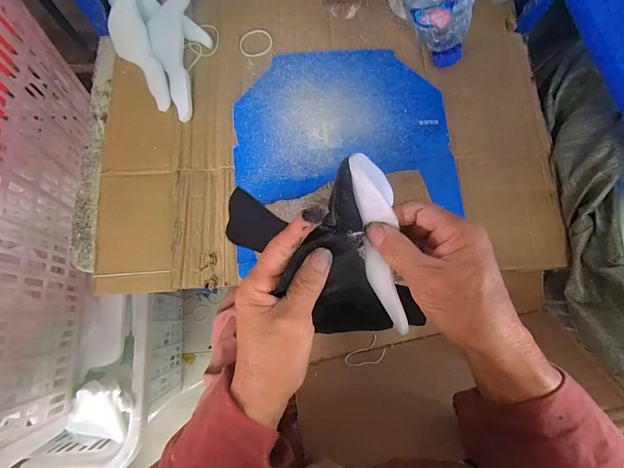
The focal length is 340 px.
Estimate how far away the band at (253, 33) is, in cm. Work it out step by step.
Edge pixels: (238, 43), (273, 43)
Real size ≈ 5.1 cm
Size in the image = 273 - 238 = 35 px
Distance from the camera = focal length × real size / size in the image = 340 × 5.1 / 35 = 49.5 cm
